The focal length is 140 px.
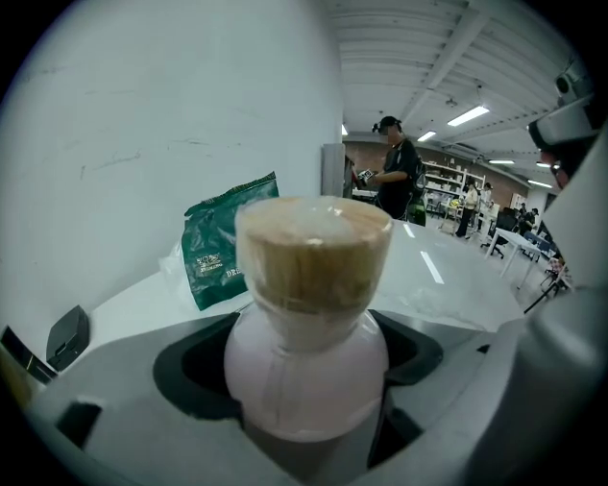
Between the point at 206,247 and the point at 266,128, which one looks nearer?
the point at 206,247

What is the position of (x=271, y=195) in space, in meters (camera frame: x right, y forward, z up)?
(-0.032, 0.138, 0.047)

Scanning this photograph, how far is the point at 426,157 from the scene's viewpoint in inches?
122.14

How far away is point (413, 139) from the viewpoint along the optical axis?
10.402 ft

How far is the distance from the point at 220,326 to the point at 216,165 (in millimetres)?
312

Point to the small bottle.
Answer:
(305, 358)

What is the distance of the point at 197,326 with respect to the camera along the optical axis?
2.63 inches

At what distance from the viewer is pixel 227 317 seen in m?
0.08

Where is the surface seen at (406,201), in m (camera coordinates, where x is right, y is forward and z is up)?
(0.828, 1.005, 0.338)

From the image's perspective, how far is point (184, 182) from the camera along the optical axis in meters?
0.21

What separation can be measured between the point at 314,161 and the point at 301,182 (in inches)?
8.64

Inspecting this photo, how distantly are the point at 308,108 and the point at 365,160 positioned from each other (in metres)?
5.14

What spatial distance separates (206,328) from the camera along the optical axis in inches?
2.66

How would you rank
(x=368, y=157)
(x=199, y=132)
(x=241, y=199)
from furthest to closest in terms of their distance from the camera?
(x=368, y=157) → (x=199, y=132) → (x=241, y=199)

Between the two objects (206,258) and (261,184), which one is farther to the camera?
(261,184)

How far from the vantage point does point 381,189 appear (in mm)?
1146

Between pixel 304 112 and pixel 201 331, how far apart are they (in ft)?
2.67

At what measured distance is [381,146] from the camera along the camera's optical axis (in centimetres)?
413.8
